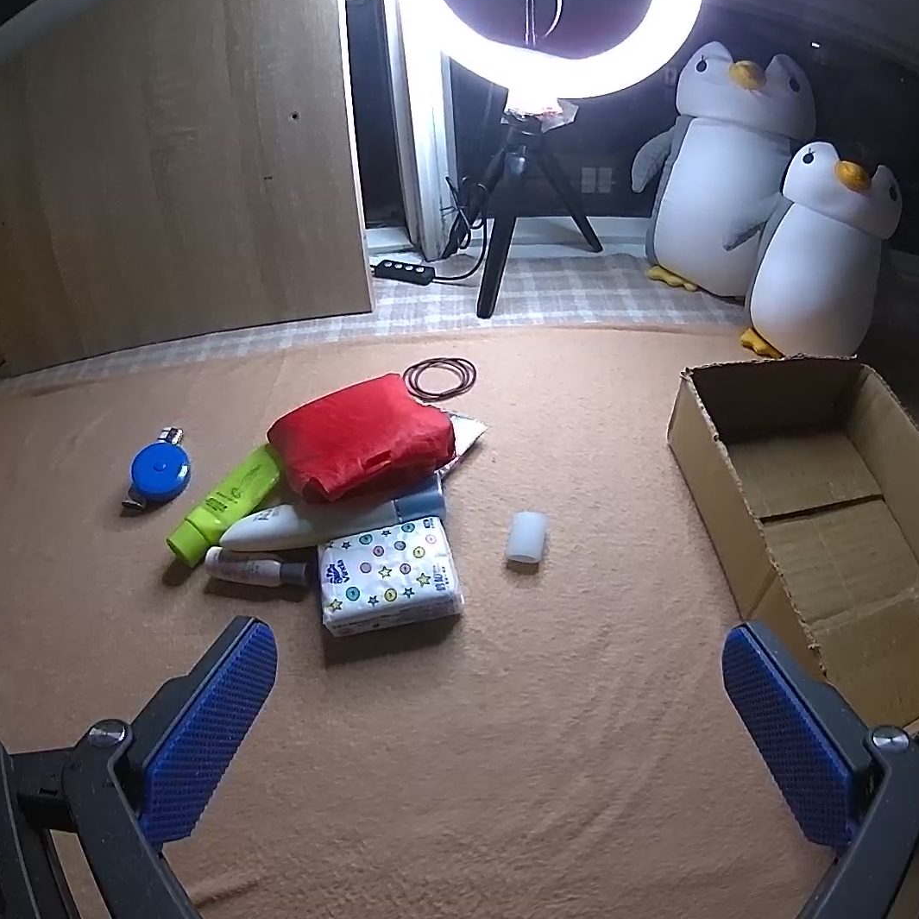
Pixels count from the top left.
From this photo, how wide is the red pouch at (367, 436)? 103 mm
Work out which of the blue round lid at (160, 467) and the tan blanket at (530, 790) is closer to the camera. The tan blanket
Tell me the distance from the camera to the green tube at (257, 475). 349 mm
